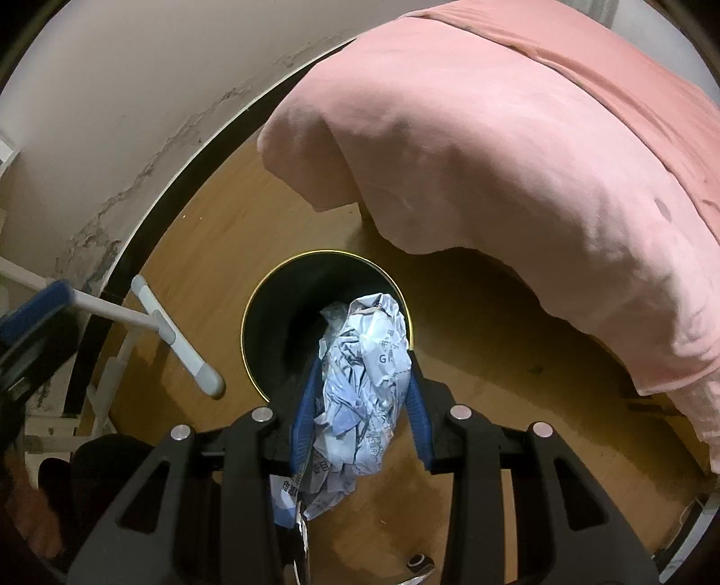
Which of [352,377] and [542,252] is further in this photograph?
[542,252]

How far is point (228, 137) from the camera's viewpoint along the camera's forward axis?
806 mm

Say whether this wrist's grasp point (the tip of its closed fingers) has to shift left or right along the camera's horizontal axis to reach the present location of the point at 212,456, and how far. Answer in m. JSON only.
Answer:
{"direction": "left", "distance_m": 0.044}

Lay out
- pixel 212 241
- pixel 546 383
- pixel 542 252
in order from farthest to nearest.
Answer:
pixel 212 241 > pixel 546 383 > pixel 542 252

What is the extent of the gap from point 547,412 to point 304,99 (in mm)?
820

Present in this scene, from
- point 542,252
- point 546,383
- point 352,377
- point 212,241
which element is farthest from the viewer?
point 212,241

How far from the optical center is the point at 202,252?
2.435 ft

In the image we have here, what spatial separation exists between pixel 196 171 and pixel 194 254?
31.8cm

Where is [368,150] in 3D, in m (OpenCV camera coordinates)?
(0.008, -0.157, 0.271)

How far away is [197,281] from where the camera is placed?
0.717 metres

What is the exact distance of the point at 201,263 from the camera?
28.85 inches

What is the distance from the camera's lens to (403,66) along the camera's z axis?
23.7 cm

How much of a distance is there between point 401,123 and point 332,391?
9.72 inches

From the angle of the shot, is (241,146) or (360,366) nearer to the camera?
(360,366)

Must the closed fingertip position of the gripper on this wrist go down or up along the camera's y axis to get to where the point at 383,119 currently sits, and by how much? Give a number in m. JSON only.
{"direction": "up", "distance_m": 0.212}

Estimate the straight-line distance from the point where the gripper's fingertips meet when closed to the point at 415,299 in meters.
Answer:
0.533

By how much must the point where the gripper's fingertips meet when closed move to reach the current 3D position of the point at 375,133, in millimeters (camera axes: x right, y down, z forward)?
(14, -201, 118)

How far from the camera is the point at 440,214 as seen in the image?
0.309 meters

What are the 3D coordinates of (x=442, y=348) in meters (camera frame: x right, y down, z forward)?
(0.187, 0.124, 0.612)

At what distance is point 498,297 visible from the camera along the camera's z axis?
2.091 ft

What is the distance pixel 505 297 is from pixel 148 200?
1126mm

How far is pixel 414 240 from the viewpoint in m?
0.370

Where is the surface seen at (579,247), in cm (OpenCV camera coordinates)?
(22.8, -5.0, 21.8)

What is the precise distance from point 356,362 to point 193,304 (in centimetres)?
76.9

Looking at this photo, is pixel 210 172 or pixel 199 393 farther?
pixel 210 172

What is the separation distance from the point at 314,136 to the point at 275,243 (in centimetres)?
48.6

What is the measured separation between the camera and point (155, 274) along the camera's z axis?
0.731m
